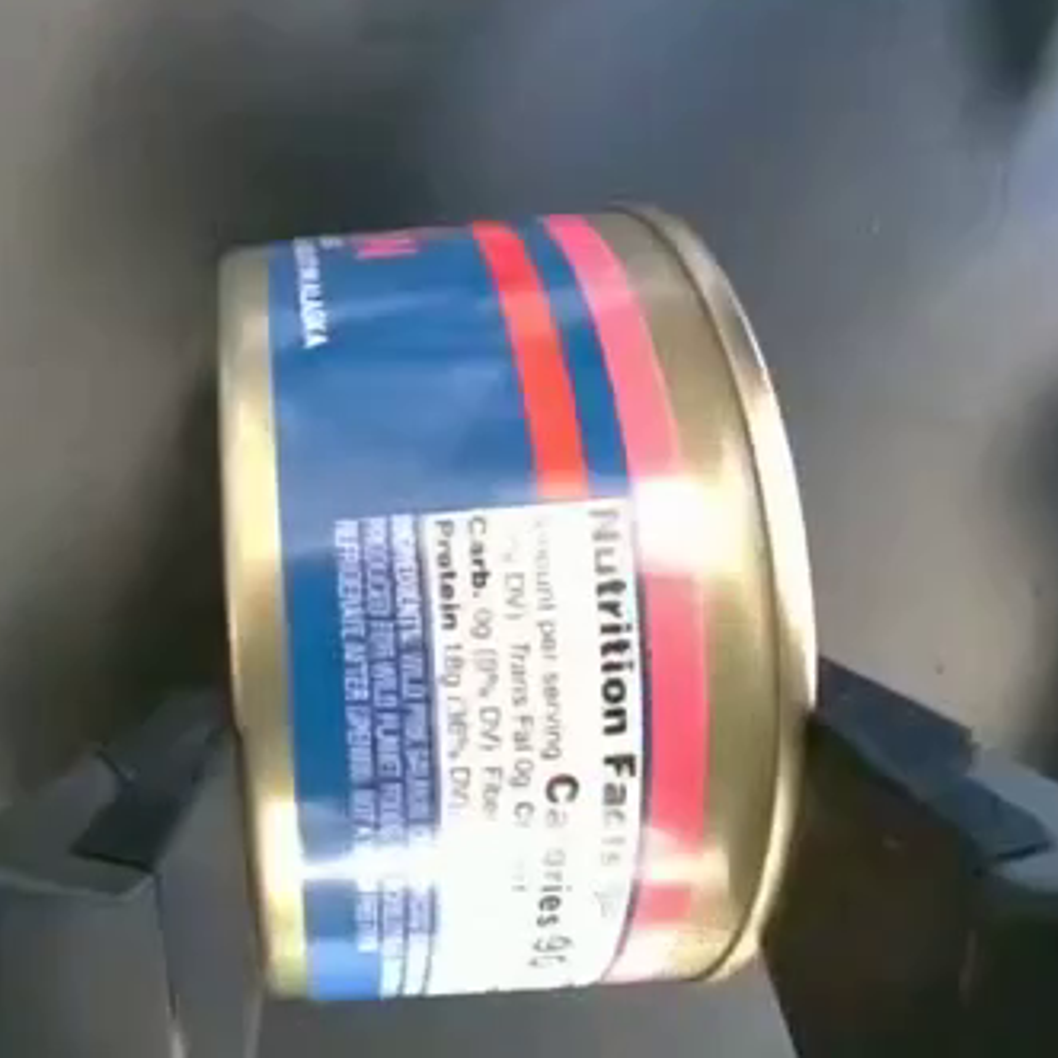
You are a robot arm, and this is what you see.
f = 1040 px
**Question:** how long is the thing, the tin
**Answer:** 6.9 centimeters

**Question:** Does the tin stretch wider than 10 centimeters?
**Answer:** no

